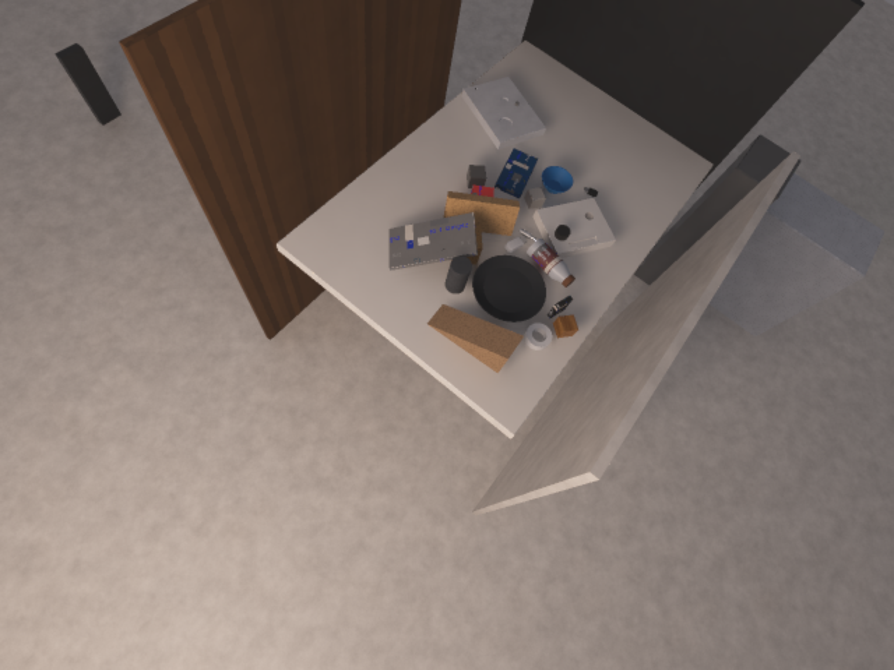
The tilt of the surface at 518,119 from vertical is 89 deg.
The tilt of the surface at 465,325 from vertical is 65 deg.
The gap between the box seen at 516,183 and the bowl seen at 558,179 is 2.9 cm.
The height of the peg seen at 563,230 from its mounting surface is 1.7 cm.
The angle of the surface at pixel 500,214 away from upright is 19 deg.
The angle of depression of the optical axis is 66 deg.
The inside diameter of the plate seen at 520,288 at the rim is 16.3 cm.
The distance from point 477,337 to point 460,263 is 15.7 cm.
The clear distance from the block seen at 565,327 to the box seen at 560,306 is 1.2 cm.
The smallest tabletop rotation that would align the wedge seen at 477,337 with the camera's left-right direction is 35 deg.
